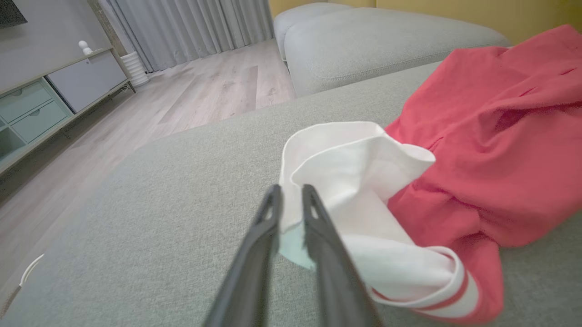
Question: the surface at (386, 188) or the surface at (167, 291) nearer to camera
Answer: surface at (386, 188)

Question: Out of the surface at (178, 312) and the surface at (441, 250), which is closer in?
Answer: surface at (441, 250)

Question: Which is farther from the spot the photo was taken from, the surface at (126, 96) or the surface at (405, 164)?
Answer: surface at (126, 96)

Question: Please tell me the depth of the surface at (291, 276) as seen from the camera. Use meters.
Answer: 0.161

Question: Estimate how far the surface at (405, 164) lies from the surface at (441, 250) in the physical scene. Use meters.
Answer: 0.045

